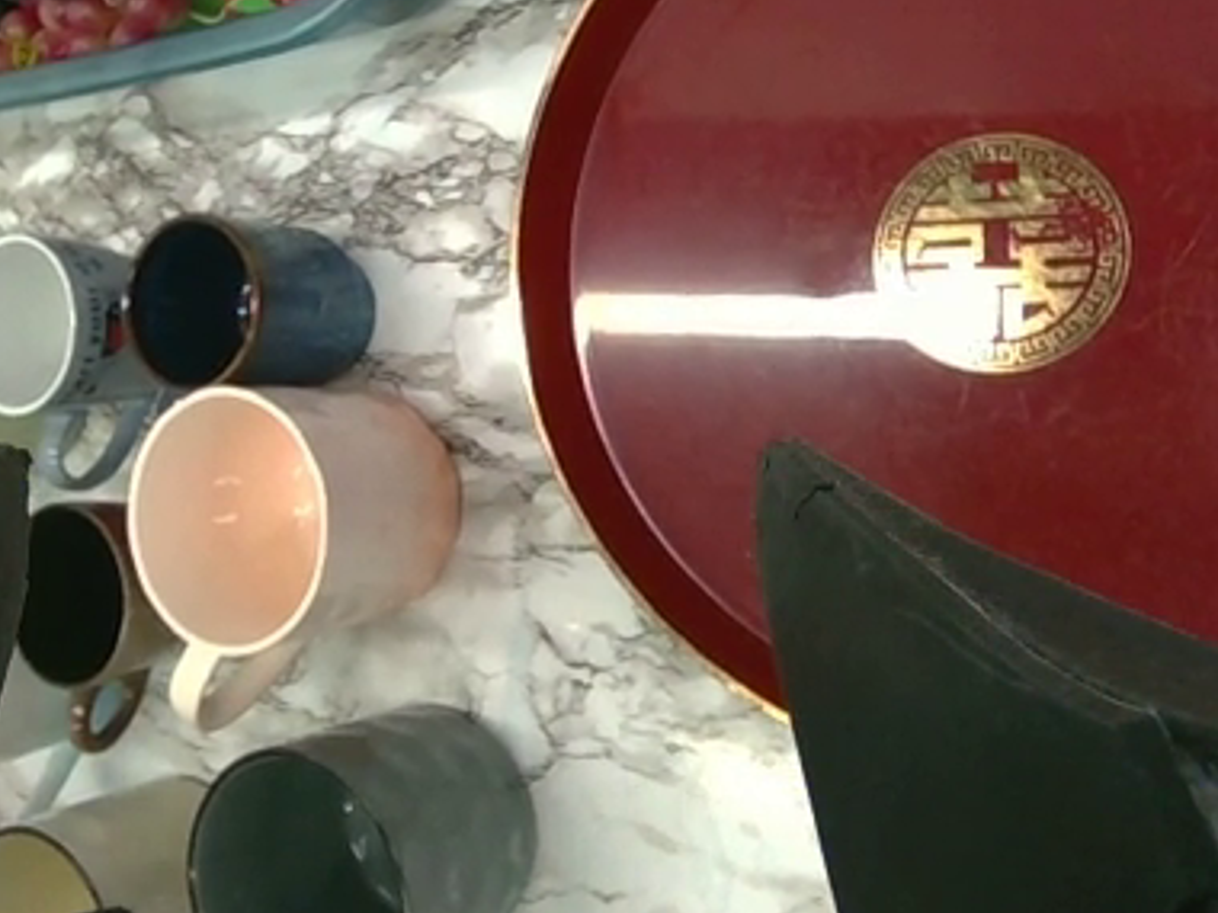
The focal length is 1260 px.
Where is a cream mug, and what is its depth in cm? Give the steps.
Pixel: (290, 507)
Endpoints: (152, 597), (421, 418)
Span in pixels = sqrt((421 - 152)^2 + (597 - 418)^2) = 323 px
True span ≈ 11.2 cm
Depth = focal length * true span / span in pixels = 1260 * 11.2 / 323 = 43.7 cm
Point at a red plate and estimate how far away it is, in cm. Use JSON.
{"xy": [995, 142], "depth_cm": 37.0}
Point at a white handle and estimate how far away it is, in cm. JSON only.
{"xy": [213, 703], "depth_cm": 43.5}
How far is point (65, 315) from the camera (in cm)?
48.9
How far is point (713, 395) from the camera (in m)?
0.413
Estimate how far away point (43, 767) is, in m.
0.583
